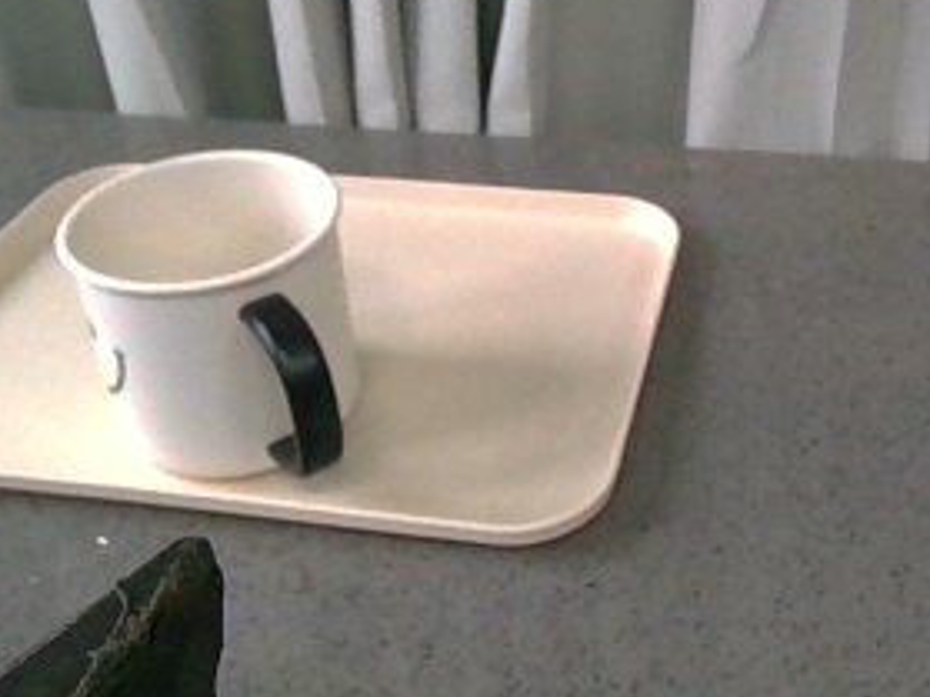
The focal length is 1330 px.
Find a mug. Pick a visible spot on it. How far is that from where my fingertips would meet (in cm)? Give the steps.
Where the fingertips would meet: pixel (768, 584), depth ≈ 10.0 cm
Mug: pixel (268, 321), depth ≈ 42.8 cm
Forward = object depth − fingertip depth = 42.8 − 10.0 = 32.8 cm
Right of the fingertips ≈ -13.6 cm
Down from the fingertips ≈ -1.1 cm
Total distance = √(forward² + right² + down²) = √(32.8² + (-13.6)² + (-1.1)²) = 35.5 cm
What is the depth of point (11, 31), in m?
0.76
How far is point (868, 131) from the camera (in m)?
0.68
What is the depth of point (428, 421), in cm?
50.4
